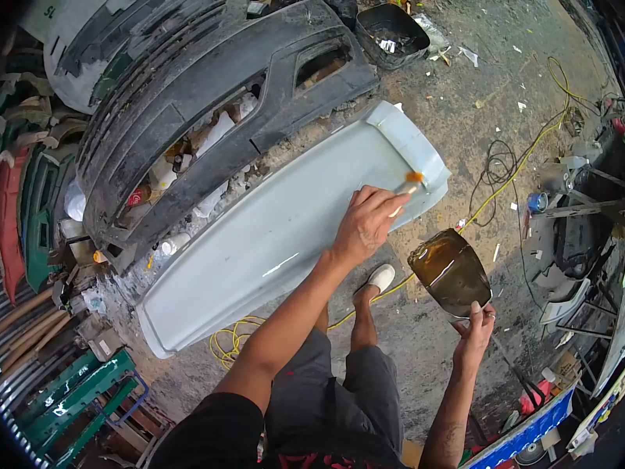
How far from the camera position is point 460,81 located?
36.34 inches

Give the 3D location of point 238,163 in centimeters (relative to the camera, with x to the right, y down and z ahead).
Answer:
(-25.7, -24.5, 77.6)

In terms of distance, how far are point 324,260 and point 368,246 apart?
0.261ft

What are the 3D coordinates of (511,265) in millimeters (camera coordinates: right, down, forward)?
(1219, 194, 1091)

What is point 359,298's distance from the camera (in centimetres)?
110.1

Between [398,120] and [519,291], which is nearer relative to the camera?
[398,120]

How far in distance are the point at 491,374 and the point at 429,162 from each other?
1.932 m

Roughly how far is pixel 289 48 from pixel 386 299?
124.1 cm

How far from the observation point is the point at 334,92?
739mm

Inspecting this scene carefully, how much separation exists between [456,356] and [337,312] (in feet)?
3.133

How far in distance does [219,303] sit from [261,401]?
1.188 ft

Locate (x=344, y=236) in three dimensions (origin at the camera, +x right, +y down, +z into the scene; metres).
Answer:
(0.051, 0.004, 0.382)

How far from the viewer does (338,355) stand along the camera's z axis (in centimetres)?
131.3

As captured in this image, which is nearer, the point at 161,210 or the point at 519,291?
the point at 161,210

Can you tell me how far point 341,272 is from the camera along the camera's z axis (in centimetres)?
38.0

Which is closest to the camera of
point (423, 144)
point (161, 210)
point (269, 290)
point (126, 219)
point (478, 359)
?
point (478, 359)

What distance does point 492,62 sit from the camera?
2.822 ft

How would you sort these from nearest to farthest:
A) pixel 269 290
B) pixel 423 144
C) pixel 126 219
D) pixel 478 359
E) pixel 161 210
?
pixel 478 359, pixel 423 144, pixel 269 290, pixel 161 210, pixel 126 219

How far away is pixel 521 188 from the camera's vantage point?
0.993 m

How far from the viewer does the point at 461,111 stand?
38.08 inches

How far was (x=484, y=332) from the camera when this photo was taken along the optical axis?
1.027ft

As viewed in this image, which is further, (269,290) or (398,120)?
(269,290)

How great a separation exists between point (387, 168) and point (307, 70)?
957 mm
